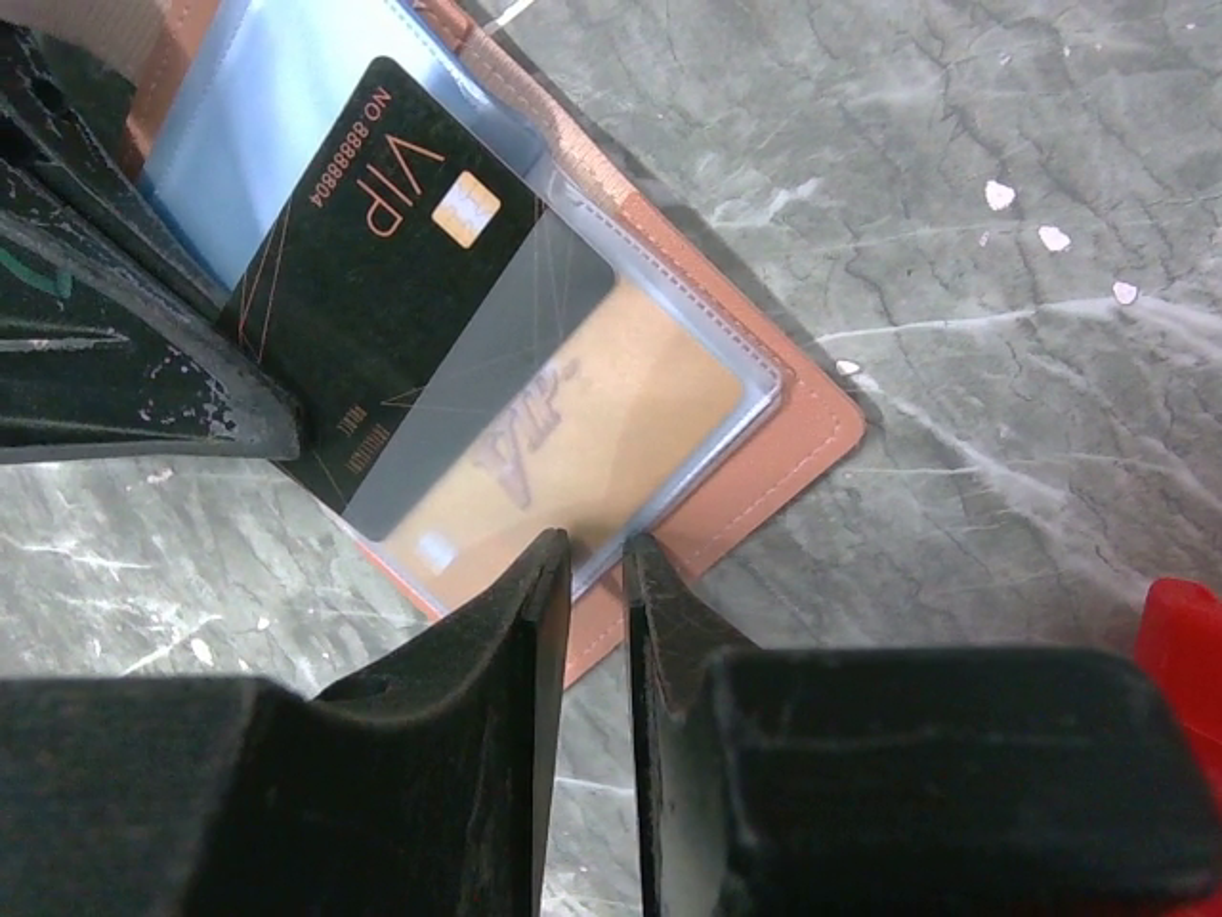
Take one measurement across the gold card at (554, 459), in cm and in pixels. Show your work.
Actual size ≈ 3.3 cm
Opposite edges: (503, 412), (626, 524)
Apparent size = √((626 − 503)² + (524 − 412)²) = 166 px
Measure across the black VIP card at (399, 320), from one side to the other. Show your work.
Actual size ≈ 5.4 cm
Opposite edges: (282, 213), (497, 410)
Apparent size = √((497 − 282)² + (410 − 213)²) = 292 px
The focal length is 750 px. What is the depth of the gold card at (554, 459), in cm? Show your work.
Distance from the camera = focal length × actual size / apparent size = 750 × 3.3 / 166 = 14.9 cm
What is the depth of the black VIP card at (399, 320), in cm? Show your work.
Distance from the camera = focal length × actual size / apparent size = 750 × 5.4 / 292 = 13.9 cm
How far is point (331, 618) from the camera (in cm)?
19.2
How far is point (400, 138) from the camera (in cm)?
12.8
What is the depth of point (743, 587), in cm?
14.9
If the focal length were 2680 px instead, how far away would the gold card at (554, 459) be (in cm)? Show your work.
Distance from the camera = focal length × actual size / apparent size = 2680 × 3.3 / 166 = 53.3 cm
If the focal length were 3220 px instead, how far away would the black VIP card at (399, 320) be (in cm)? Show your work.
Distance from the camera = focal length × actual size / apparent size = 3220 × 5.4 / 292 = 59.5 cm
